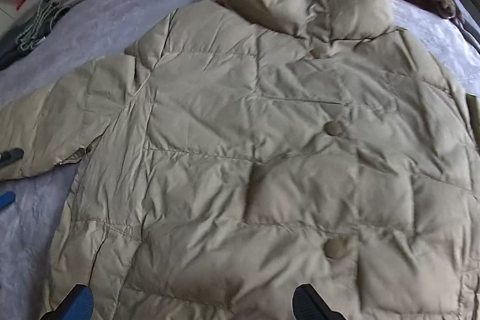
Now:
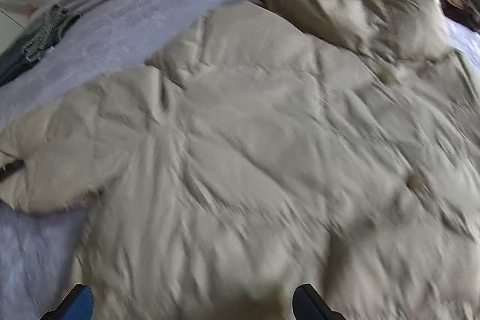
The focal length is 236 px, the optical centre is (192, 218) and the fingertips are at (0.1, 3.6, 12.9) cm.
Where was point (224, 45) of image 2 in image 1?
[184, 37]
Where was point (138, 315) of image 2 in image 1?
[112, 235]
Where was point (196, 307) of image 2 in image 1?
[153, 222]
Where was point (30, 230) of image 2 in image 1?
[27, 191]
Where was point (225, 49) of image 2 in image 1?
[185, 40]
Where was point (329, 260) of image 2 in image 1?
[250, 181]
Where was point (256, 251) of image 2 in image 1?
[196, 178]
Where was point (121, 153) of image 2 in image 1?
[105, 119]
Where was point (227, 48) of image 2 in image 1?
[186, 39]
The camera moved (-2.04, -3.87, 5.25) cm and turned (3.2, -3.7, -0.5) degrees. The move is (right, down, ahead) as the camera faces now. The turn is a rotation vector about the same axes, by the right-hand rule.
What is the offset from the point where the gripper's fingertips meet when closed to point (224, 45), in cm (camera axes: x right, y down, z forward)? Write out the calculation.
Same point in image 1: (184, 37)
Lens distortion: too large to triangulate
Estimated depth ≈ 15.7 cm
Right of the camera ≈ 2.7 cm
Down from the camera ≈ -14.5 cm
Offset = (right, down, depth) − fingertips = (2.7, -14.5, 15.7) − (0.1, 3.6, 12.9) = (2.6, -18.1, 2.8) cm
Between the fingers? no
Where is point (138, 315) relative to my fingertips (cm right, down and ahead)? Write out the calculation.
Same point in image 1: (112, 235)
Lens distortion: too large to triangulate
Estimated depth ≈ 14.0 cm
Right of the camera ≈ -3.5 cm
Down from the camera ≈ 6.2 cm
Offset = (right, down, depth) − fingertips = (-3.5, 6.2, 14.0) − (0.1, 3.6, 12.9) = (-3.6, 2.6, 1.1) cm
Between the fingers? no
